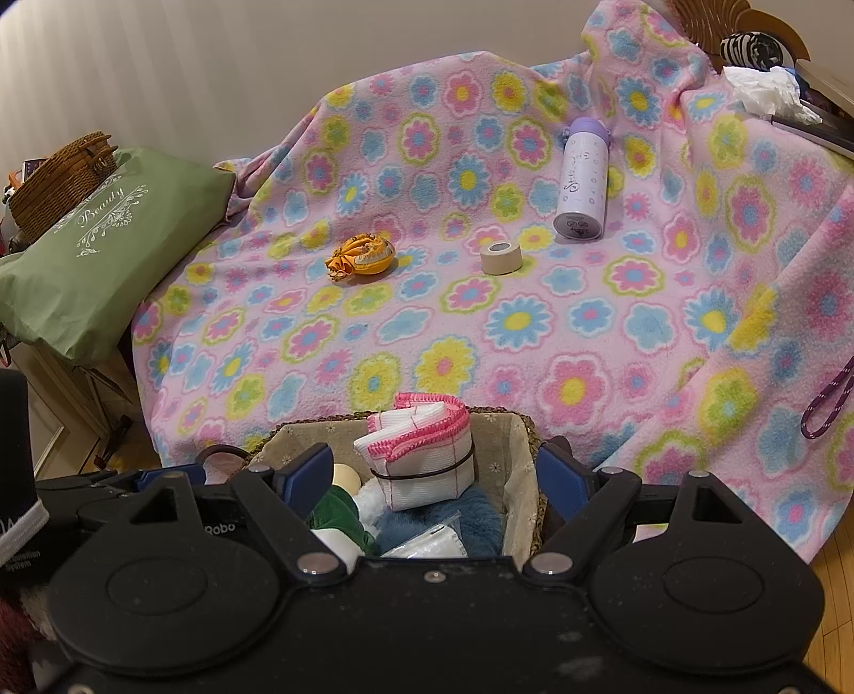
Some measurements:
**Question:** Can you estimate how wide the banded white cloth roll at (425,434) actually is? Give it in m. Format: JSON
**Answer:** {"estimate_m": 0.079}

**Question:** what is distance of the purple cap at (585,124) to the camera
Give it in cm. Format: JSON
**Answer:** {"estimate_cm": 46.6}

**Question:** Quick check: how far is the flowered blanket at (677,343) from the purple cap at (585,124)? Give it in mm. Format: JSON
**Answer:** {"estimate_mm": 358}

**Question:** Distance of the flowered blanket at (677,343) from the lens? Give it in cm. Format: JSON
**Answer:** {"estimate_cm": 29.4}

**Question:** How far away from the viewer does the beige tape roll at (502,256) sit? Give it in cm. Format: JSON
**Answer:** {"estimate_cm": 43.4}

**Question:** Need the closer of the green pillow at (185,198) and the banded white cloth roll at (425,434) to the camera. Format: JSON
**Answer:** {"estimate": "banded white cloth roll"}

